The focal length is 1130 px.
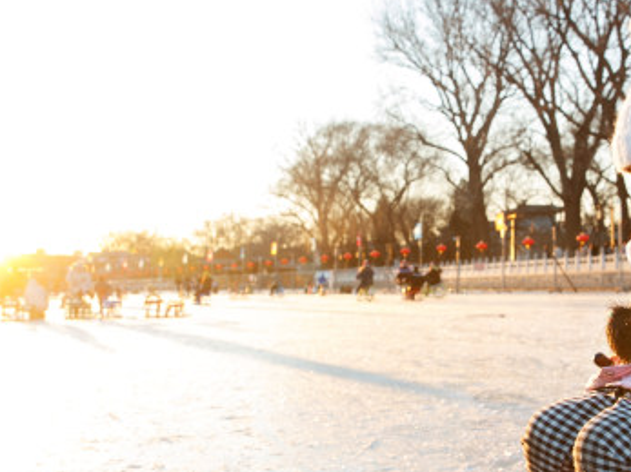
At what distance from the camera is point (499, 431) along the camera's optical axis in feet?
17.6

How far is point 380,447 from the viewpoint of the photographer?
5.10 metres

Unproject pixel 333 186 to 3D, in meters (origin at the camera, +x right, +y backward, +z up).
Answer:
(1.14, -69.00, 2.98)

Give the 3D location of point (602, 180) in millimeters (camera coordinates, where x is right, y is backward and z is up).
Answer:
(13551, -52806, 2671)

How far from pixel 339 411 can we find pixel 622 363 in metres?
4.67

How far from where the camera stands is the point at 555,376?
7911 millimetres

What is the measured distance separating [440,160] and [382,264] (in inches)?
1341

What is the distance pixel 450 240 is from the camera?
7956 centimetres

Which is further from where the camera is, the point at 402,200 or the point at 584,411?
the point at 402,200

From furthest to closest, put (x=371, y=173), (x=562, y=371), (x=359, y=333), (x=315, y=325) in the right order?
(x=371, y=173), (x=315, y=325), (x=359, y=333), (x=562, y=371)

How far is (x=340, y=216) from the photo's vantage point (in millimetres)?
76876

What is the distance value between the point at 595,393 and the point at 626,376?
7 cm

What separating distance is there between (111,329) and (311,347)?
8042mm

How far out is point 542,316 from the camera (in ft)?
59.4

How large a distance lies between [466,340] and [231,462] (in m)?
8.14

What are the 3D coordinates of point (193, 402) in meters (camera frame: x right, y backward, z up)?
(-0.78, -7.36, -1.07)

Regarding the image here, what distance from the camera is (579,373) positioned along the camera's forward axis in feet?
26.4

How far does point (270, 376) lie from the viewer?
904 cm

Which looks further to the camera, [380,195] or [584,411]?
[380,195]

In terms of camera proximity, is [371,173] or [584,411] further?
[371,173]

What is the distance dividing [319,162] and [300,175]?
1436 mm

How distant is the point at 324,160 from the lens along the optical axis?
68.4m

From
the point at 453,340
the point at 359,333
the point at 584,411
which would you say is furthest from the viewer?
the point at 359,333
